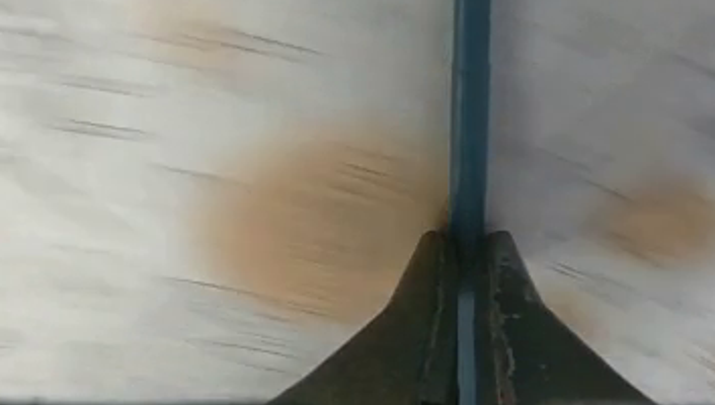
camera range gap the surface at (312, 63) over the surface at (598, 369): 4.3 centimeters
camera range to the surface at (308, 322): 16.4 centimeters
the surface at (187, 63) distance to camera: 12.8 centimeters
